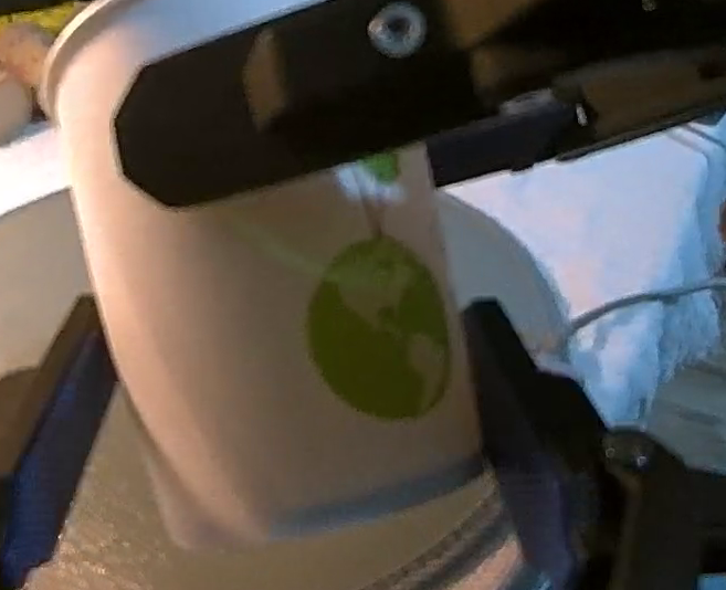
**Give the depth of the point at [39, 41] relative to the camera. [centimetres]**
Roughly 47.8 centimeters.

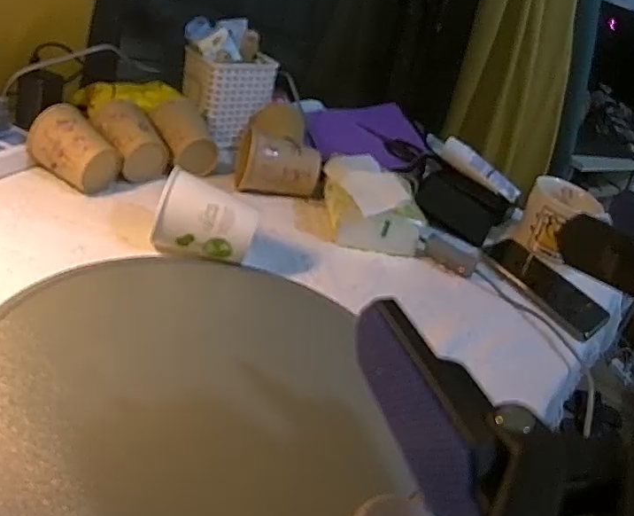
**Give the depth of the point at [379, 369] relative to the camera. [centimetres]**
Roughly 11.6 centimeters.

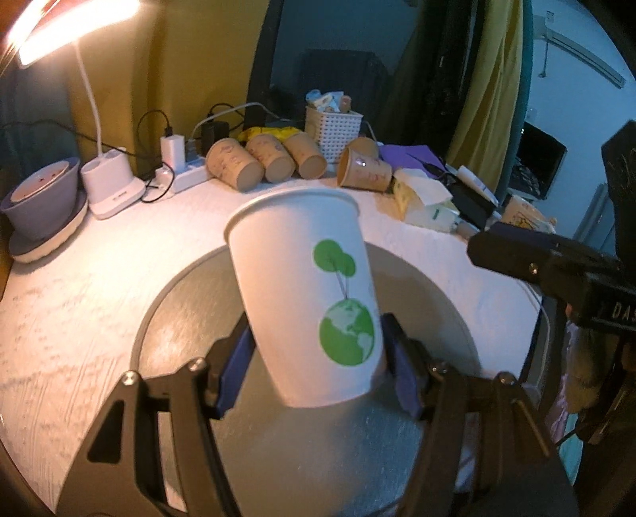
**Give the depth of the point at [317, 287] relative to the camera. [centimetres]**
Roughly 8.8 centimeters.

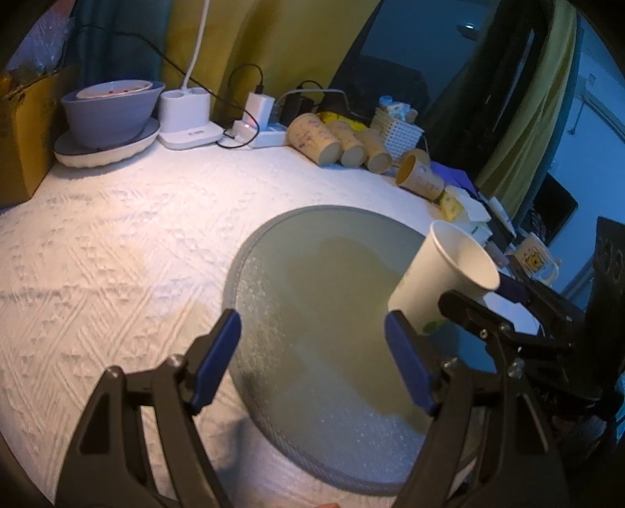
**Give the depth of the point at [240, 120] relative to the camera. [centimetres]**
Roughly 36.8 centimeters.

